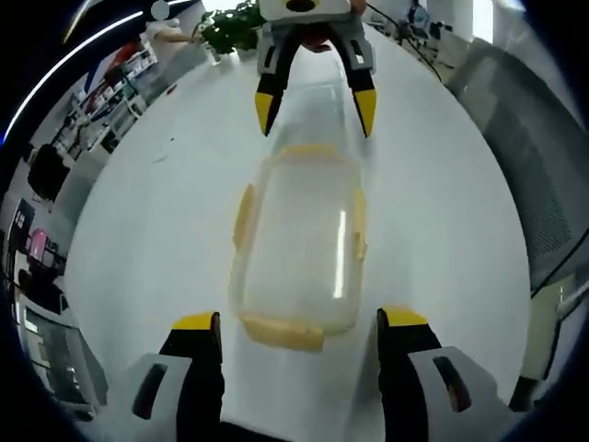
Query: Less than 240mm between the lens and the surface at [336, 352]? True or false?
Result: True.
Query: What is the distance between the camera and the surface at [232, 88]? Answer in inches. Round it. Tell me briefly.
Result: From the lens, the surface at [232, 88] is about 15in away.
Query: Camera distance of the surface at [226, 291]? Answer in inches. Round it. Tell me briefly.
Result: The depth of the surface at [226, 291] is 7in.
